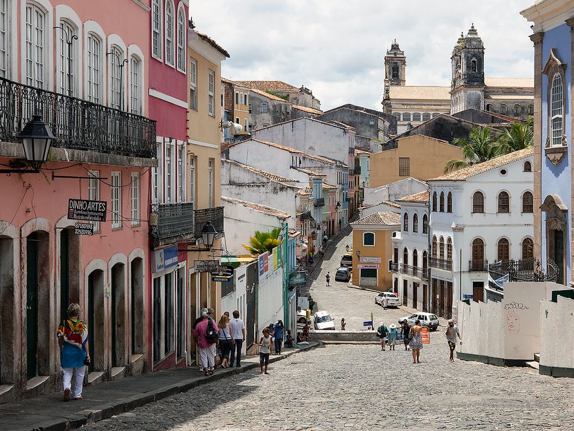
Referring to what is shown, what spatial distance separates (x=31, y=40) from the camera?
12997 millimetres

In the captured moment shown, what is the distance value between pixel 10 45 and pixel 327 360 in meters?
17.4

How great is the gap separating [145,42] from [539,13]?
13.0 metres

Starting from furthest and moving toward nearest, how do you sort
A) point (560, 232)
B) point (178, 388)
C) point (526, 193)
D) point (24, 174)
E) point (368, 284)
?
point (368, 284), point (526, 193), point (560, 232), point (178, 388), point (24, 174)

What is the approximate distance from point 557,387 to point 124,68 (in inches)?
376

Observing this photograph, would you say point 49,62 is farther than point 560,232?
No

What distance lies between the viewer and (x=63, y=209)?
556 inches

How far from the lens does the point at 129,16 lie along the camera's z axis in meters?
17.6

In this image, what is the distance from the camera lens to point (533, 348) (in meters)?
22.4

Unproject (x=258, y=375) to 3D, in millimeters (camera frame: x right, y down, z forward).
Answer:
(-619, 3474, 20748)

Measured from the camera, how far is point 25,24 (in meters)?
12.7

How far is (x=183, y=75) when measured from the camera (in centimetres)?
2168

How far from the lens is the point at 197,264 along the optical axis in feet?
75.3

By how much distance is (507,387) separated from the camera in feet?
54.3

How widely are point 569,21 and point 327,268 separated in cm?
4824

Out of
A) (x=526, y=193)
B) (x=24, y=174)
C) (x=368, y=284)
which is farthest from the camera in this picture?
(x=368, y=284)

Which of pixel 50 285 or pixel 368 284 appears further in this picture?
pixel 368 284

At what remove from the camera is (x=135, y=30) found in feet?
59.3

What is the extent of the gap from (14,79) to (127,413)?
460cm

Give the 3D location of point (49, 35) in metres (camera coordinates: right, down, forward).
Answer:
(-3.40, -2.58, 13.64)

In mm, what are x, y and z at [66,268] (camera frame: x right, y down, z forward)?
(-3415, 821, 14763)

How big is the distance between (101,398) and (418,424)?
444 centimetres

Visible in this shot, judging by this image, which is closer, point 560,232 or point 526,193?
point 560,232
